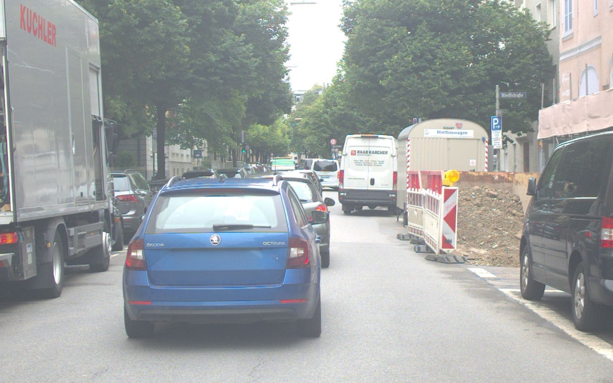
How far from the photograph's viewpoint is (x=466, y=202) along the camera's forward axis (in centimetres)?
2045

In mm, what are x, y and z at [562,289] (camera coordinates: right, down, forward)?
(2757, 1048, 13184)

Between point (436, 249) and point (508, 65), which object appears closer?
point (436, 249)

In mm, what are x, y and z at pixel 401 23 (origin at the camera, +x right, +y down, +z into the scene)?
(3549, -6226, 45500)

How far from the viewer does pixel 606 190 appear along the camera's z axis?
1105 centimetres

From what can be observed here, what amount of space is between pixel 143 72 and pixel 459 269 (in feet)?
62.8

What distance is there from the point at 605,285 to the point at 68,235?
704 centimetres

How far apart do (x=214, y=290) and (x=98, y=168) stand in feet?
24.2

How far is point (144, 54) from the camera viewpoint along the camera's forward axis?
97.1 ft

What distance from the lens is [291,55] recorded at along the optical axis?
4475 cm

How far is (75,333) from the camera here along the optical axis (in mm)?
11632

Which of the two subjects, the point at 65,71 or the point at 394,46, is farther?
the point at 394,46

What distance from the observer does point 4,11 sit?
12476 millimetres

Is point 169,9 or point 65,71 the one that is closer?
point 65,71

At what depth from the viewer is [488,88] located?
152 feet

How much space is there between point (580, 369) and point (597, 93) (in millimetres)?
27130

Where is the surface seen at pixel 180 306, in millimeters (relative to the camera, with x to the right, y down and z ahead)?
(-1023, 929, 9903)

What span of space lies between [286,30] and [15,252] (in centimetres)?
3124

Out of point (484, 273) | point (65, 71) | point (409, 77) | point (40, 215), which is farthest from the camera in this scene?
point (409, 77)

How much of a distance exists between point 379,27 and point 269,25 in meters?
5.55

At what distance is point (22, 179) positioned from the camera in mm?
12548

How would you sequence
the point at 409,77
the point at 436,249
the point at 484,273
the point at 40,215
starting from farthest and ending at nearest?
the point at 409,77 → the point at 436,249 → the point at 484,273 → the point at 40,215

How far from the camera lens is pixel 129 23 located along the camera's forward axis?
28.7 meters
